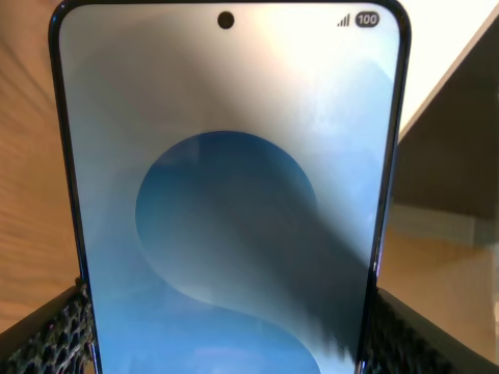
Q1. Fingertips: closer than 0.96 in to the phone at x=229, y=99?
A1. No.

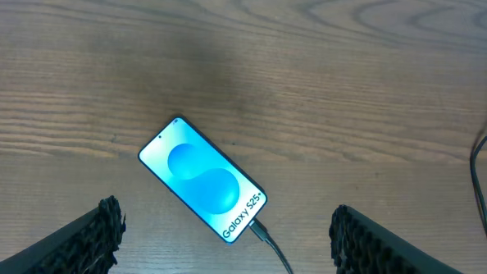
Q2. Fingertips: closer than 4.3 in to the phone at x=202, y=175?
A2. No.

